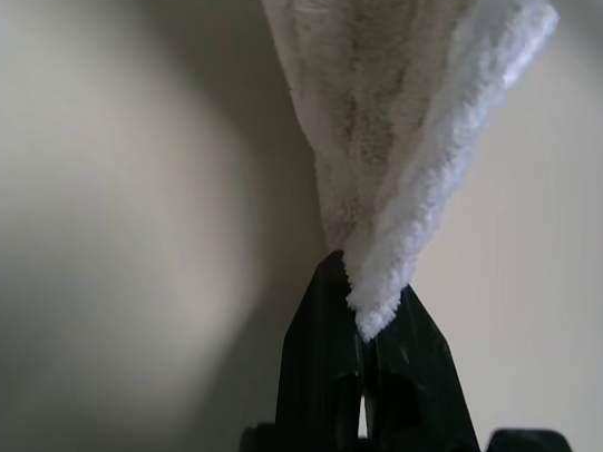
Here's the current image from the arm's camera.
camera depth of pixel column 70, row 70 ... 126 mm
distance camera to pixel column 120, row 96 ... 127 mm
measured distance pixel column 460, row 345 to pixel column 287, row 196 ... 76 mm
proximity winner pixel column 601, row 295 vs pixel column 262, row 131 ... Pixel column 262, row 131
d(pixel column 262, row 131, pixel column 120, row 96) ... 43 mm
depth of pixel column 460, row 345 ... 145 mm
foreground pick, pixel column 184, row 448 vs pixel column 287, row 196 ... Pixel column 184, row 448
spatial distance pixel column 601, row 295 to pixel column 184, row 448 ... 175 mm
